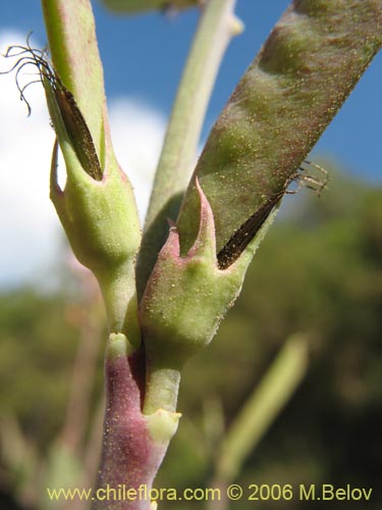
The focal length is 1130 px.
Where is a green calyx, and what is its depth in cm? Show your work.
Pixel: (96, 211)
Opposite edges: (55, 83), (137, 346)
Size in the image = √((137 - 55)² + (346 - 83)²) = 275 px
Real size ≈ 1.4 cm
Distance = focal length × real size / size in the image = 1130 × 1.4 / 275 = 5.8 cm
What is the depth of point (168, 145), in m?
0.07
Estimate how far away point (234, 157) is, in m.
0.06
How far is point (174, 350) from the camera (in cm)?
5.7
